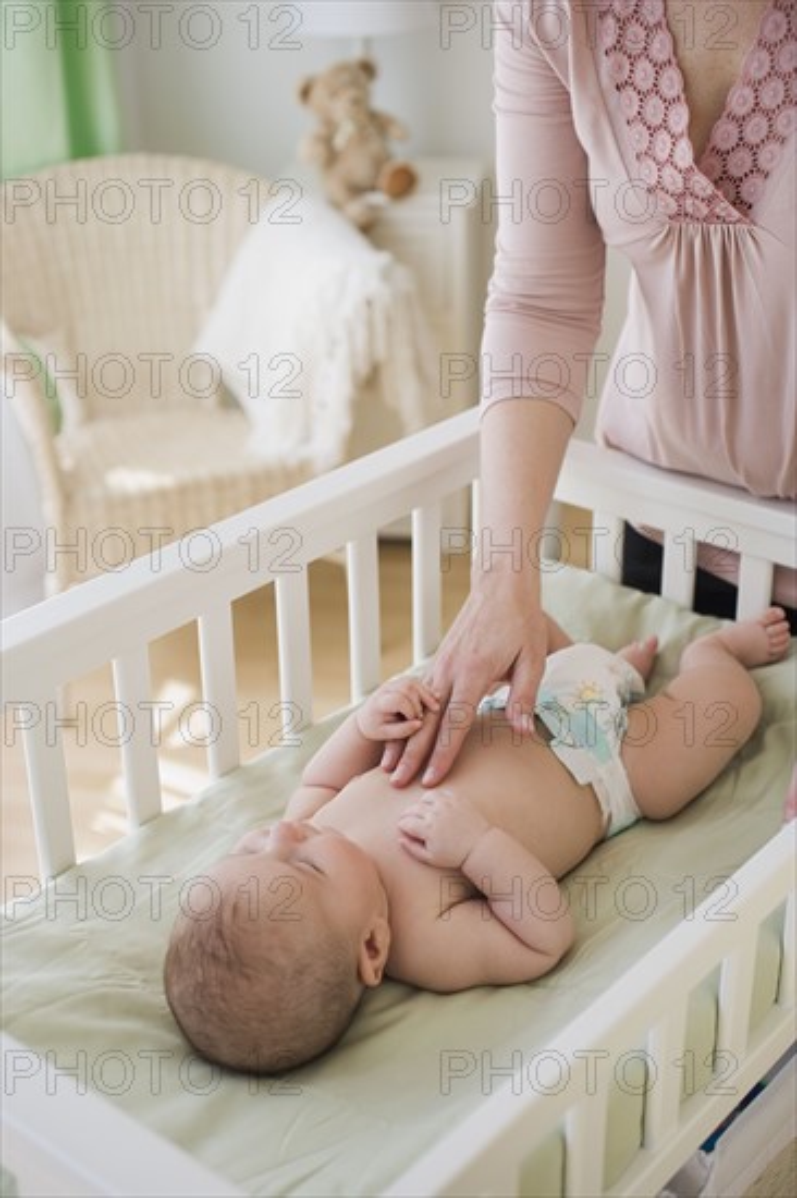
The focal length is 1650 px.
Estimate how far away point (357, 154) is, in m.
3.01
